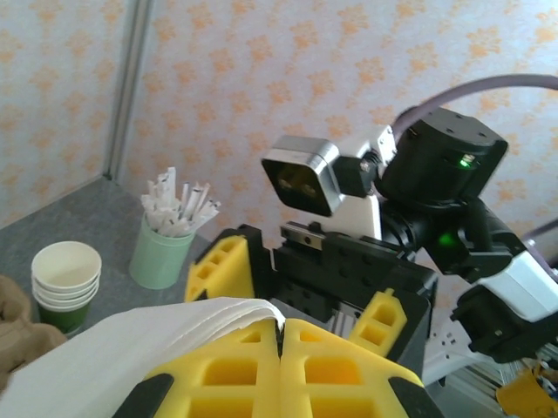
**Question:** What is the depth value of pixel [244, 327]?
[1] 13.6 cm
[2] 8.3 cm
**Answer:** [2]

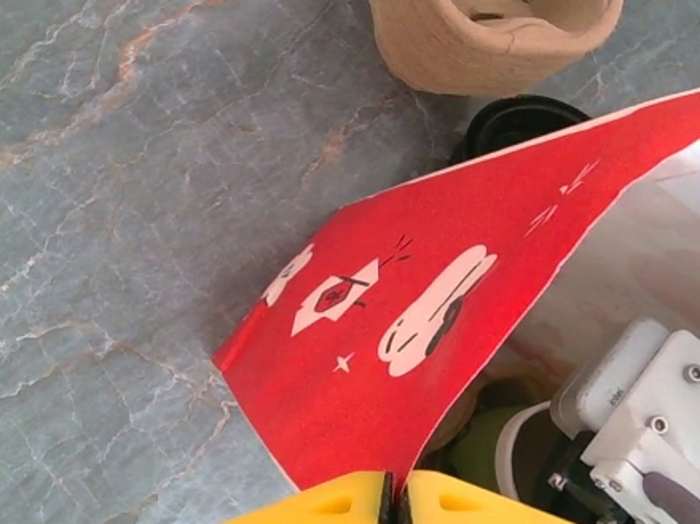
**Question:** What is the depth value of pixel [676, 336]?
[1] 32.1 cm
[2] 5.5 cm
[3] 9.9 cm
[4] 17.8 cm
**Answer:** [4]

